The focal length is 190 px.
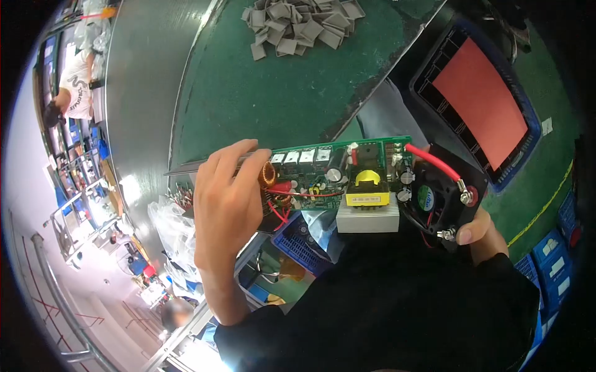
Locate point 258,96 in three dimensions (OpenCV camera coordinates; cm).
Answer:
(-5.1, -11.3, 22.9)

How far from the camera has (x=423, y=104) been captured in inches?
19.54

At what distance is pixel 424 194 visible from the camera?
169mm

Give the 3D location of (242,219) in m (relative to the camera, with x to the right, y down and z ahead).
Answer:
(-0.056, 0.039, 0.190)

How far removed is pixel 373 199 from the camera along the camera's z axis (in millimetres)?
176

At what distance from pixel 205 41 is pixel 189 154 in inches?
8.91

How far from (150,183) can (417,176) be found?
2.515 feet

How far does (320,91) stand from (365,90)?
0.166ft

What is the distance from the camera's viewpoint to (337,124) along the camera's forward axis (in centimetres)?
21.0

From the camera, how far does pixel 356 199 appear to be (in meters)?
0.183

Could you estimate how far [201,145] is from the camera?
1.045 ft

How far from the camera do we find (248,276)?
176.4cm

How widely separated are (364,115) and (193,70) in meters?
0.391

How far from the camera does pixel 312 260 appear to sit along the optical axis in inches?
43.38

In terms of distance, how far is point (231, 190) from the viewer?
0.571 feet

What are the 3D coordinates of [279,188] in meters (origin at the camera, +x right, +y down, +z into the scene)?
(-0.023, 0.008, 0.248)
